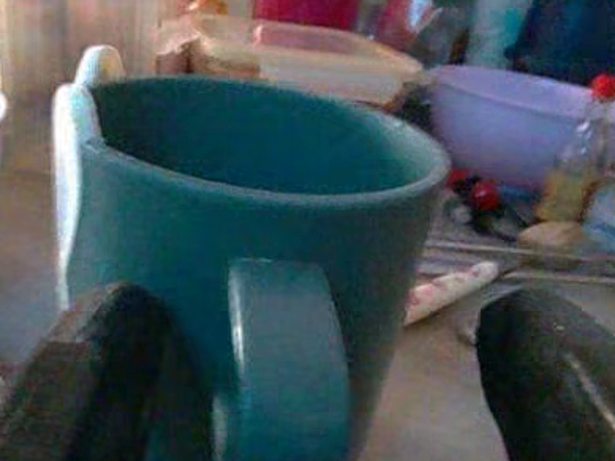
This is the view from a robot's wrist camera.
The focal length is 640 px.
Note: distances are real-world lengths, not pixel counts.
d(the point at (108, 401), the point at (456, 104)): 368 millimetres
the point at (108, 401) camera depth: 70 millimetres
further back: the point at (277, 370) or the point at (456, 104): The point at (456, 104)
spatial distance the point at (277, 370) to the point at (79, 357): 25 millimetres
